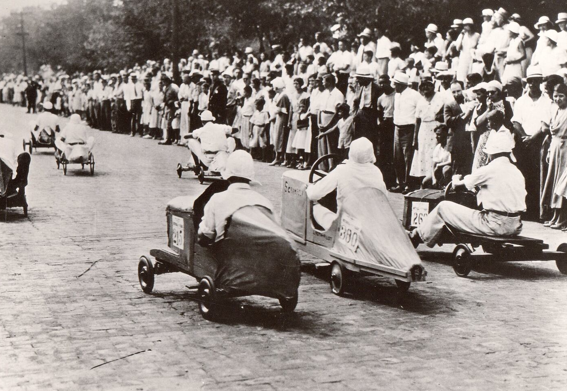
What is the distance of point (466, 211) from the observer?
9.08m

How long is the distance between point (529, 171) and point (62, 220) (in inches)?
286

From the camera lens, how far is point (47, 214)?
41.2ft

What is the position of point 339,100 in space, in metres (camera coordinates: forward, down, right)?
(17.14, -1.99, 1.17)

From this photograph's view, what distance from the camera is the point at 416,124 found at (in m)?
14.7

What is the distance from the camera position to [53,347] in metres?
6.13

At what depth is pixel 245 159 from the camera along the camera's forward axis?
278 inches

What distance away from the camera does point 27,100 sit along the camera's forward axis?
40.5 m

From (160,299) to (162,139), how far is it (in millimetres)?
19334

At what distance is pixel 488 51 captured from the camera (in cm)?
1662

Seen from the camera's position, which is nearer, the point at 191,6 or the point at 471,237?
the point at 471,237

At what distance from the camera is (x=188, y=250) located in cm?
748

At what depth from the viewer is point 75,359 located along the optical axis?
5857mm

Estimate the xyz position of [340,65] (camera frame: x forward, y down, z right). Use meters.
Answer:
(20.89, -3.33, 1.45)

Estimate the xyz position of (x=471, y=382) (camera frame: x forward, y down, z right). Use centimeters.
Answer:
(556, 126, 127)

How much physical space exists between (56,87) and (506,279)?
112ft

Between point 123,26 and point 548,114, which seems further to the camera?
point 123,26

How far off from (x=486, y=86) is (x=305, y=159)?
7410mm

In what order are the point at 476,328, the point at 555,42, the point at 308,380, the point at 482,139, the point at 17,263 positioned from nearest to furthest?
the point at 308,380 → the point at 476,328 → the point at 17,263 → the point at 482,139 → the point at 555,42

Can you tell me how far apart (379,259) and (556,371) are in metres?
2.23

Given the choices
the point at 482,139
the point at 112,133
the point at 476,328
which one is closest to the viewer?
the point at 476,328

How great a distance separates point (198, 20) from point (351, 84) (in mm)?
9672

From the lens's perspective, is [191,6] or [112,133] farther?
[112,133]
